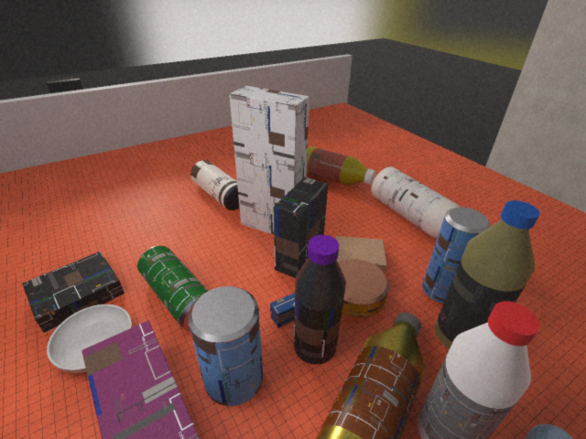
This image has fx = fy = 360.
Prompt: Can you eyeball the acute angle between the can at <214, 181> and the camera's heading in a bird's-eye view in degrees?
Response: 41

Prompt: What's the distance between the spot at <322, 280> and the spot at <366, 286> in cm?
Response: 14.9

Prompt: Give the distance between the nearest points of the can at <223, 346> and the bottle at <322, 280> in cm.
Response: 4.5

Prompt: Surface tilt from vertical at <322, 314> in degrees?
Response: 0

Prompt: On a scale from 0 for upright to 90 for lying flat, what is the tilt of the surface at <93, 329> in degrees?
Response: 90

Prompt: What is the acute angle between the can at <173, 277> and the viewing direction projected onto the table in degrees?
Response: 42

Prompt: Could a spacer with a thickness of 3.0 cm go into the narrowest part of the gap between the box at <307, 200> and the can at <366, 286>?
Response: yes

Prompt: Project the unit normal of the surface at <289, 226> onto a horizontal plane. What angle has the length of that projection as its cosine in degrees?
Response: 0

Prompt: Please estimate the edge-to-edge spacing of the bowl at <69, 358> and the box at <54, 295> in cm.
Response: 1.6

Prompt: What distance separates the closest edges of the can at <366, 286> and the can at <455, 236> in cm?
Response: 5.6

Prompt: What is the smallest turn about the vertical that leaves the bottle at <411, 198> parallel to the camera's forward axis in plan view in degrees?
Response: 32

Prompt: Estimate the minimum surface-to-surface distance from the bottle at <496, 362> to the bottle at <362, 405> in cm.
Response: 1.0

